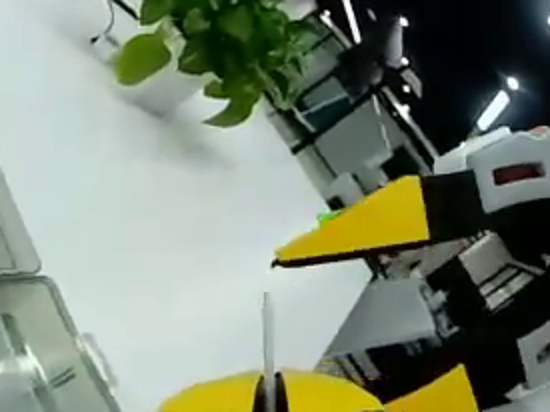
**Question:** Work out how far point (233, 213) is from the camera's viewpoint. No need to be exact.
**Answer:** It's roughly 0.72 m from the lens.

**Question:** Depth estimate for point (527, 145), please. No need to be exact.
**Answer:** Point (527, 145) sits about 0.13 m away.

**Question:** How much farther off is point (267, 257) than point (157, 95)? No need to be exact.
**Answer:** Approximately 0.10 m.

**Question:** Point (413, 55) is how far from the camera? No need to be exact.
**Answer:** Somewhere near 4.90 m.

**Question:** What's the 3D distance point (267, 257) to point (157, 95)? No need to be exact.
**Answer:** That's roughly 0.33 m.

**Question:** Point (233, 213) to point (413, 55), how far? No need to be exact.
**Answer:** 4.94 m or so.

**Question:** What distance separates point (251, 231) from the camera? No need to be exact.
**Answer:** Maybe 0.75 m.

**Question:** What depth does the camera see point (215, 123) at? No need to be exact.
**Answer:** Point (215, 123) sits about 0.66 m away.

